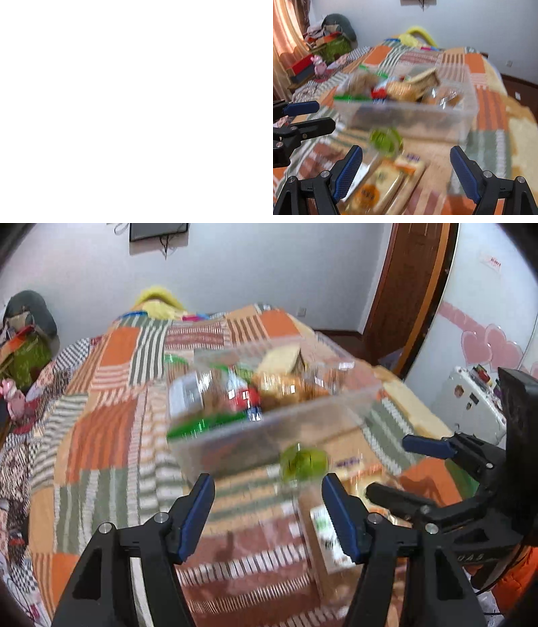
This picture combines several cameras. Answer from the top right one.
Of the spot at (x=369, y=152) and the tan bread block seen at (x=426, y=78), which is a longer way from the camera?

The tan bread block seen at (x=426, y=78)

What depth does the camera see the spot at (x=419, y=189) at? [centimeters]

Approximately 14.6 cm

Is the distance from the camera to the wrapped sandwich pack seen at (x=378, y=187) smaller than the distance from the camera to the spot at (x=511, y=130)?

Yes

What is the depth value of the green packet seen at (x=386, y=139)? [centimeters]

Approximately 18.2 cm

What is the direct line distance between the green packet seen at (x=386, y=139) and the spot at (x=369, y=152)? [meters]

Approximately 0.033 m

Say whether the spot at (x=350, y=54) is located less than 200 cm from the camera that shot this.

Yes

